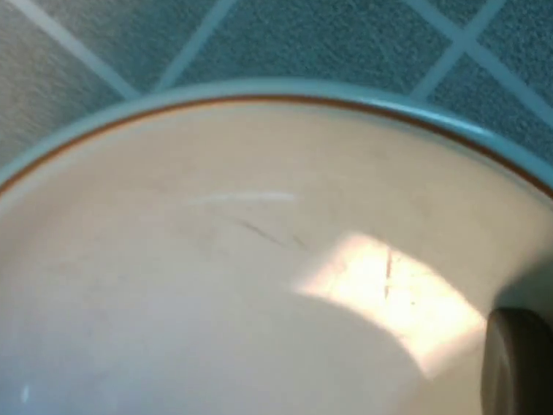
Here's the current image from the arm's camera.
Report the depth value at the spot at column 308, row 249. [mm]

about 111 millimeters

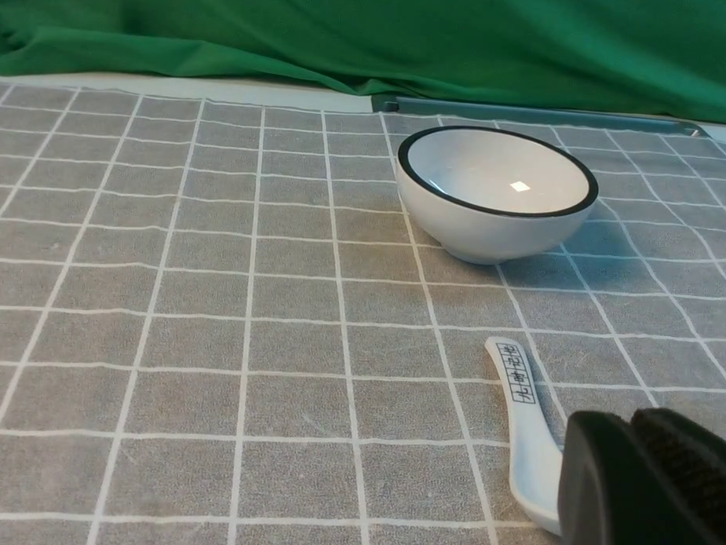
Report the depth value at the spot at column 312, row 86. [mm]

about 618 millimeters

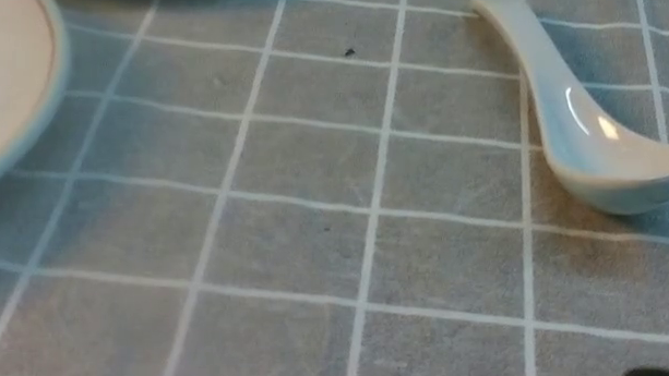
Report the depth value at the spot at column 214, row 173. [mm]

about 329 millimeters

